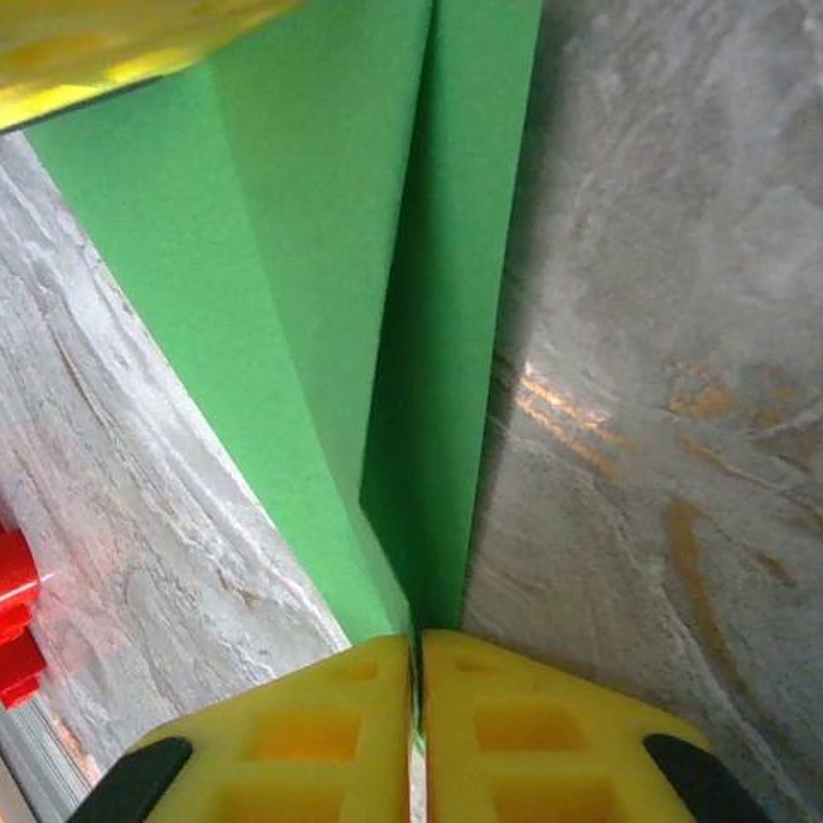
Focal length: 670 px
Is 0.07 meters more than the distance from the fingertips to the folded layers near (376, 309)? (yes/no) yes
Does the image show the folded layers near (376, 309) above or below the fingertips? above
